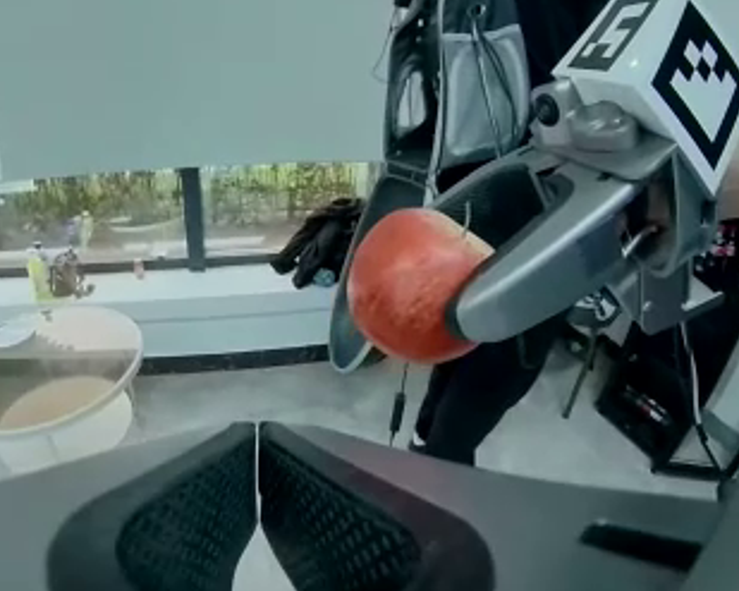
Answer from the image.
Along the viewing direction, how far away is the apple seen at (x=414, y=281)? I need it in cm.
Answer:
Approx. 16.1 centimetres.
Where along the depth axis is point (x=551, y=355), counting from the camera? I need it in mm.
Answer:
Approx. 2015 millimetres.
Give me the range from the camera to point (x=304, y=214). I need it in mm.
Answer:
Approx. 1785 millimetres.
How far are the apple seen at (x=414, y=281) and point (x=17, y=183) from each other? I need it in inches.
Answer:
Approx. 70.0 inches.
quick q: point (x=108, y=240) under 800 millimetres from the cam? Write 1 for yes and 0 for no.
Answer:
0
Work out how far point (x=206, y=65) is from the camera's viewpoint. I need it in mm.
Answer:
Approx. 1158 millimetres.
